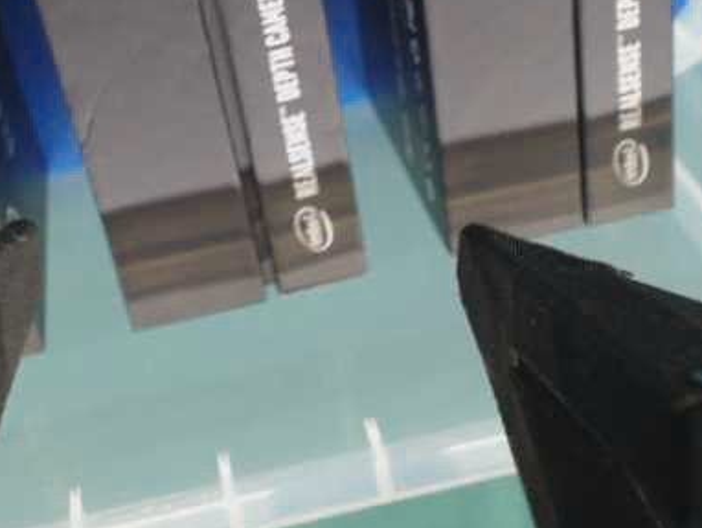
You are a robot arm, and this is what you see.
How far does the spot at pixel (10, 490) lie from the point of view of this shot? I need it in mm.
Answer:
235
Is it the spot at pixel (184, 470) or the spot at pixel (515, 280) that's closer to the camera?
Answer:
spot at pixel (515, 280)
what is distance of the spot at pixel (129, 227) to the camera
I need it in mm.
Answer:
244
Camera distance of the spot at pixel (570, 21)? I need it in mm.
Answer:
239
